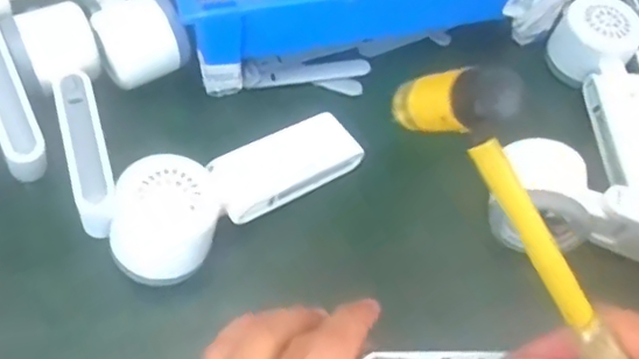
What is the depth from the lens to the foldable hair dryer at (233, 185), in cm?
41.3
